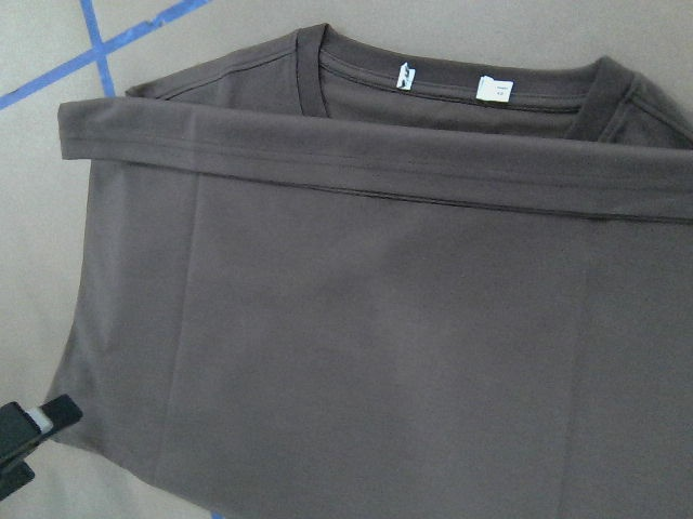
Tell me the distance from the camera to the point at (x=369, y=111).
about 0.322 metres
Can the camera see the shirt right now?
yes
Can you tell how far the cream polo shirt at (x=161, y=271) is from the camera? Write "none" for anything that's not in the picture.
none
